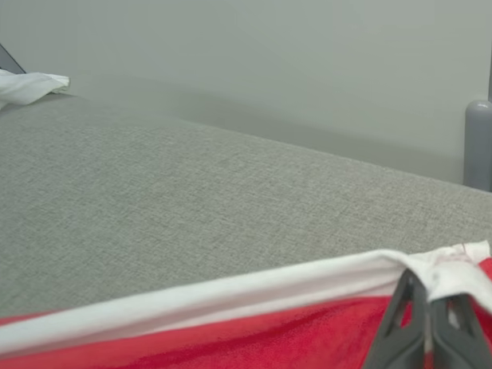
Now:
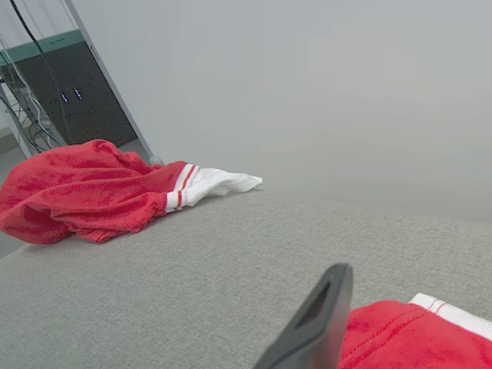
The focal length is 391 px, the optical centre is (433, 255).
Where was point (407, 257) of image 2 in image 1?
[201, 245]
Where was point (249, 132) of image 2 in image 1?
out of view
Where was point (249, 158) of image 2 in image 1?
[97, 34]
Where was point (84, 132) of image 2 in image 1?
out of view
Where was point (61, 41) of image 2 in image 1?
out of view
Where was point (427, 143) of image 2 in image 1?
[317, 16]
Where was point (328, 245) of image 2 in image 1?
[91, 214]
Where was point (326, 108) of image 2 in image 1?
out of view
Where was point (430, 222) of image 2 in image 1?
[266, 167]
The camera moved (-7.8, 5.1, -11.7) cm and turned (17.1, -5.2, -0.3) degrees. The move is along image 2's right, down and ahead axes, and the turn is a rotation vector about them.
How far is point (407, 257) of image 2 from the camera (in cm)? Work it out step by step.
Match in image 1: (201, 245)
Lens distortion: small
Corrected for the turn = (201, 245) rotated by (-17.1, 5.2, 0.3) degrees = (239, 361)
Parallax in x = 239 − 407 = -168 px
Pixels from centre = 239 − 433 = -194 px
Depth = (focal length × move right − pixels from centre × move ahead) / parallax = (391 × (-7.8) − (-194) × (-11.7)) / (-168) = (-3049.8 − 2269.8) / (-168) = -5319.6 / (-168) = 31.7 cm
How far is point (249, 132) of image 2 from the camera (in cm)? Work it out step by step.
Match in image 1: out of view, so can't triangulate
Depth by eye ≈ 78.0 cm
